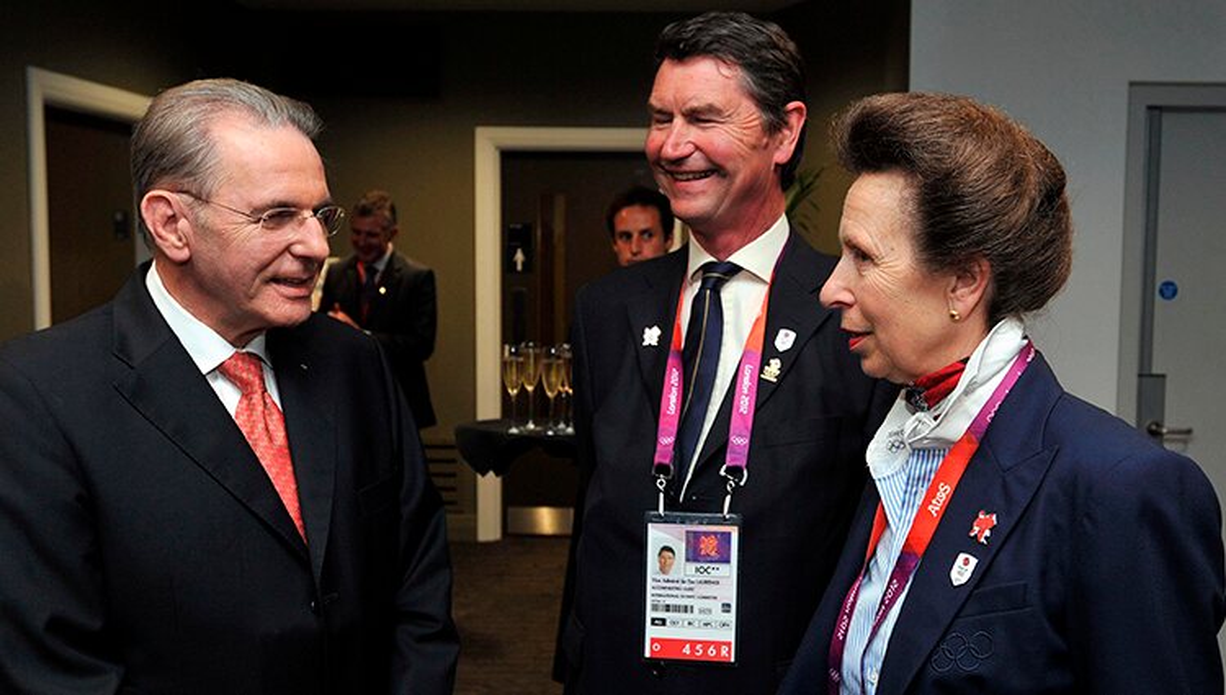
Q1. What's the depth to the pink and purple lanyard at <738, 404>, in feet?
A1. 5.7

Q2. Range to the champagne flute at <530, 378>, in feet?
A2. 11.5

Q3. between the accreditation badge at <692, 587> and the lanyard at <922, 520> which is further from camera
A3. accreditation badge

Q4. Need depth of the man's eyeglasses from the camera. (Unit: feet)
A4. 5.3

